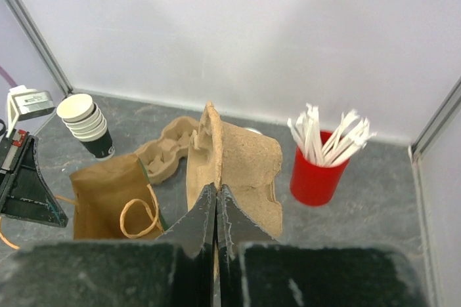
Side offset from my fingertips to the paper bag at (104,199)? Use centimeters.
19.2 centimeters left.
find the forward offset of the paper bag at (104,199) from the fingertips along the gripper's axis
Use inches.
6.4 inches.
